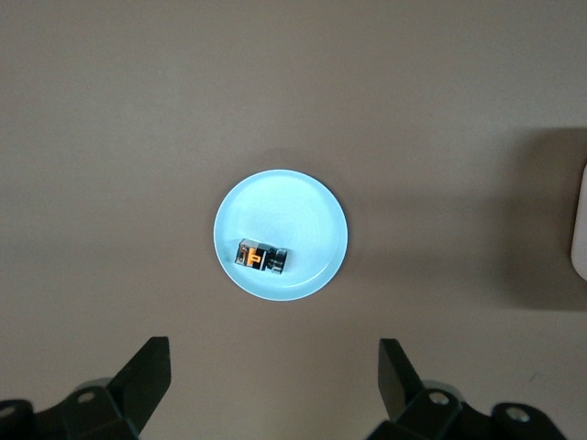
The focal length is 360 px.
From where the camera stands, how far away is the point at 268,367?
0.547 metres

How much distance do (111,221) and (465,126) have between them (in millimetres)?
513

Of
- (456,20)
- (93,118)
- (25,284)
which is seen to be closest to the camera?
(456,20)

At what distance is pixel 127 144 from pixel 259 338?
0.341 meters

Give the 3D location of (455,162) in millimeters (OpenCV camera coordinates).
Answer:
(216, -83, 481)

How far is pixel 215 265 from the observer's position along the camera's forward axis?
522mm

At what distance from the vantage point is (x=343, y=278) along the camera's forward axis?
1.696 feet

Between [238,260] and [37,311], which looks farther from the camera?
[37,311]

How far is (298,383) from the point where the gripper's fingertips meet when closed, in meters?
0.428

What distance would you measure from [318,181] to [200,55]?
0.754ft

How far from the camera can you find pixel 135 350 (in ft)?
1.812

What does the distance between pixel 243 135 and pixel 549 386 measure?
58.7cm

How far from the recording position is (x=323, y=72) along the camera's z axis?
1.534ft

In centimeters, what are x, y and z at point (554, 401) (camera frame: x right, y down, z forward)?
(39.2, 27.1, 53.7)

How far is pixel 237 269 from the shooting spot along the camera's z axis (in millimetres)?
514

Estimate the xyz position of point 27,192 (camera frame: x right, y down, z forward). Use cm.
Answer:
(-39.2, -4.6, 51.3)

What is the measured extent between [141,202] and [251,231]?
16.4 centimetres

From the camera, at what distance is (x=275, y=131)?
19.06 inches

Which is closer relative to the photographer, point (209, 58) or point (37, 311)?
point (209, 58)

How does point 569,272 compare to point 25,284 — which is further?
point 25,284

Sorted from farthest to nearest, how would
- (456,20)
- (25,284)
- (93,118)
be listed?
(25,284) > (93,118) > (456,20)

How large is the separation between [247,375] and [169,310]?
15.7cm

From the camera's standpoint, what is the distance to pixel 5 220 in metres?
0.522

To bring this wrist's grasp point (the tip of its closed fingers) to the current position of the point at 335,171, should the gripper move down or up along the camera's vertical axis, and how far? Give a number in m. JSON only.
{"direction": "up", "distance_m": 0.134}

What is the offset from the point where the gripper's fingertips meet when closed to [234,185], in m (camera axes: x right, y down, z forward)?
(-0.077, -0.116, 0.336)

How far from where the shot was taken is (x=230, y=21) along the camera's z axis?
1.513 feet

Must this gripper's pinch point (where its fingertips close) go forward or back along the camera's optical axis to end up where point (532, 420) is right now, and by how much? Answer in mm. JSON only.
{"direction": "back", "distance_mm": 72}
